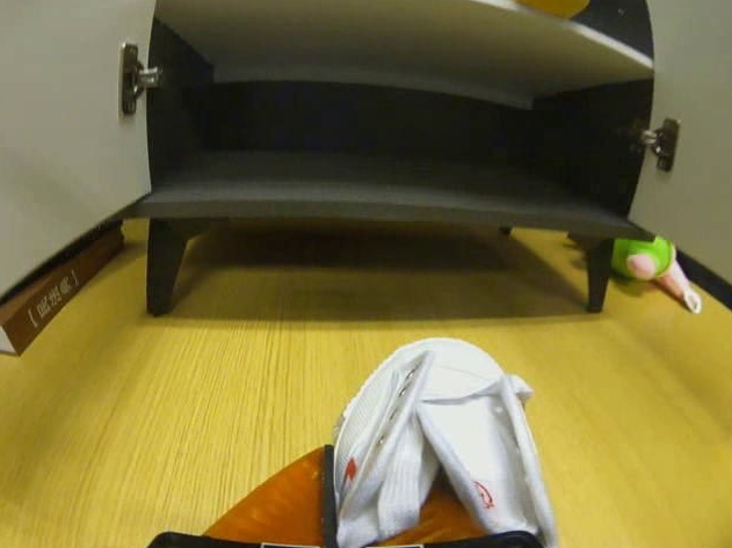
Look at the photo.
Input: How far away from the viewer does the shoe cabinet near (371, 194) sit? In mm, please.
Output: Looking through the camera, the shoe cabinet near (371, 194) is about 258 mm away.
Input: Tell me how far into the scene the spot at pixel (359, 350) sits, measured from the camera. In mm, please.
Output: The spot at pixel (359, 350) is at a depth of 273 mm.
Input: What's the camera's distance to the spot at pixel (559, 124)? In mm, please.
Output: The distance from the camera to the spot at pixel (559, 124) is 400 mm.
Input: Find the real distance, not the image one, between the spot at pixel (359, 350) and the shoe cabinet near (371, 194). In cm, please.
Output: The segment joining the spot at pixel (359, 350) and the shoe cabinet near (371, 194) has a length of 13.1 cm.
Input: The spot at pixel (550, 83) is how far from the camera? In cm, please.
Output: Seen from the camera, the spot at pixel (550, 83) lies at a depth of 35.7 cm.
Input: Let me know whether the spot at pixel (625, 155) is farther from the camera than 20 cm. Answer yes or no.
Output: yes
